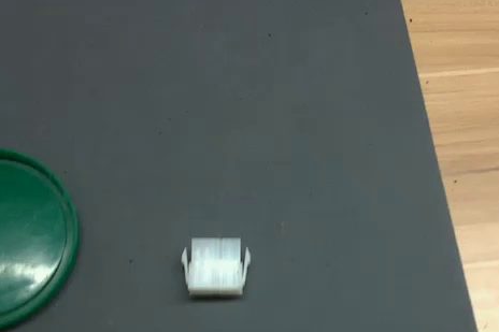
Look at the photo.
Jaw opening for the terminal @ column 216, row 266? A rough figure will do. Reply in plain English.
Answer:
To fit around the terminal @ column 216, row 266, the fingers should spread 3 centimetres.
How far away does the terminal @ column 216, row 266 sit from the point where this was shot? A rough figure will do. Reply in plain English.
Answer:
The z-distance from the camera to the terminal @ column 216, row 266 is 30 centimetres.
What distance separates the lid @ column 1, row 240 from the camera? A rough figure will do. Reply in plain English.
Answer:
Measured from the camera, the lid @ column 1, row 240 is 30 centimetres away.
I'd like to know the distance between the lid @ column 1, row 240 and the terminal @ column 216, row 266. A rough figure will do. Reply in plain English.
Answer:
The distance separating the lid @ column 1, row 240 and the terminal @ column 216, row 266 is roughly 10 centimetres.
